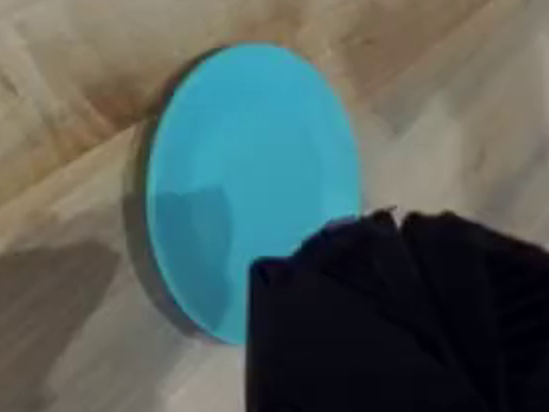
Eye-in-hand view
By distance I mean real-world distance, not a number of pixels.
Going straight from the spot at (72, 379) to the spot at (424, 51) covers 239 millimetres.
The direct distance between the spot at (536, 1) and the spot at (418, 313) works out to 365 millimetres.
From the lens, the spot at (72, 379) is about 230 millimetres away.
The depth of the spot at (334, 185) is 312 millimetres.
